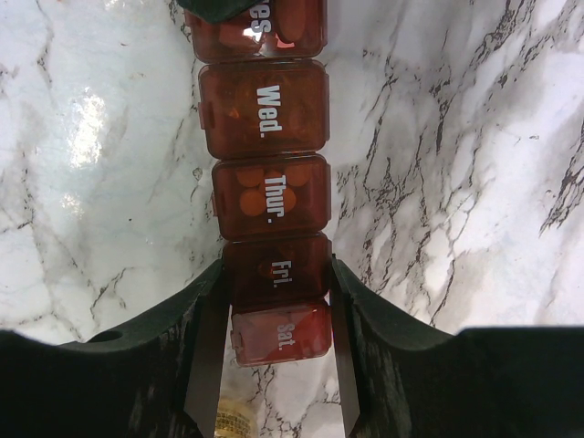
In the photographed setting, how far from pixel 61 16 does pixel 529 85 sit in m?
0.173

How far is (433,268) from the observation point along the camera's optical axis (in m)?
0.171

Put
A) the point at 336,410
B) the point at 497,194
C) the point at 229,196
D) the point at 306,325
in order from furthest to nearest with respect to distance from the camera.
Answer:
the point at 336,410 → the point at 497,194 → the point at 306,325 → the point at 229,196

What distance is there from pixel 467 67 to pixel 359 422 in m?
0.132

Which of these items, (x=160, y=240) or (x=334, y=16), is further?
(x=160, y=240)

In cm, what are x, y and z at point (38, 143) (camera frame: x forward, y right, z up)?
(12.5, -9.0, 2.7)

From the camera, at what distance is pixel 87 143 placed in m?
0.127

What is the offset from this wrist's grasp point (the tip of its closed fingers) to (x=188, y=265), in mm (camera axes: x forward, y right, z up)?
(2, -39, 1)

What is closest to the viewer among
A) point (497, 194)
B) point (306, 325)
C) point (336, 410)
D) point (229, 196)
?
point (229, 196)

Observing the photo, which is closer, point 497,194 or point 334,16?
point 334,16

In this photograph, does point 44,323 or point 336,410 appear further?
point 336,410

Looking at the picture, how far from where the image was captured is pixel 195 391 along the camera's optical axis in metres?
0.088

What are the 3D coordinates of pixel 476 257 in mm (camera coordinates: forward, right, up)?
(173, 88, -18)

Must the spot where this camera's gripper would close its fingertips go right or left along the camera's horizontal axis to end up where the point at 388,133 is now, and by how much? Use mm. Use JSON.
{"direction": "right", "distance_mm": 44}

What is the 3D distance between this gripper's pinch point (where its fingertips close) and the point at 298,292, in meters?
0.017

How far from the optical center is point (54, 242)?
13.8 centimetres

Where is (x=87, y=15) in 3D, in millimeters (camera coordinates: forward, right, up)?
(113, -66, 66)

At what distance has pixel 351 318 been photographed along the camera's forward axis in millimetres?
89

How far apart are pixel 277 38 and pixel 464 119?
8.7cm

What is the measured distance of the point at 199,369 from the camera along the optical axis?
91 mm

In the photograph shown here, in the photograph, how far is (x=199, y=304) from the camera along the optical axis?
97mm

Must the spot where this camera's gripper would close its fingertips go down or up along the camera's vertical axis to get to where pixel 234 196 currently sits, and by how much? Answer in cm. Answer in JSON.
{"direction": "up", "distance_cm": 2.8}

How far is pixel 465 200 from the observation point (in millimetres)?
160

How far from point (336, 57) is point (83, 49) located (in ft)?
0.281

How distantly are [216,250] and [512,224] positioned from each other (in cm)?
13.8

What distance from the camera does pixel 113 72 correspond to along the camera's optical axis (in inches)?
4.74

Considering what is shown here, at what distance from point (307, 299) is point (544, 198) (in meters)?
0.123
